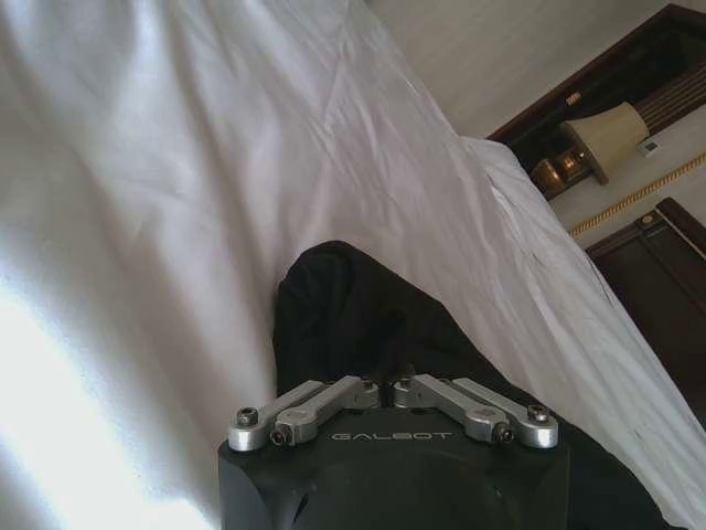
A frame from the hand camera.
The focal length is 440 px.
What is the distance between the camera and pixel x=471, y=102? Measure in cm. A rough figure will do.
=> approx. 355 cm
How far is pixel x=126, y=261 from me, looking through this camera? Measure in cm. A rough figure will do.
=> approx. 16 cm
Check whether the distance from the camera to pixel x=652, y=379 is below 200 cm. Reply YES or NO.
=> YES
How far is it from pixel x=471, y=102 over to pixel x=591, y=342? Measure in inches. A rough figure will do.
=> approx. 119 in
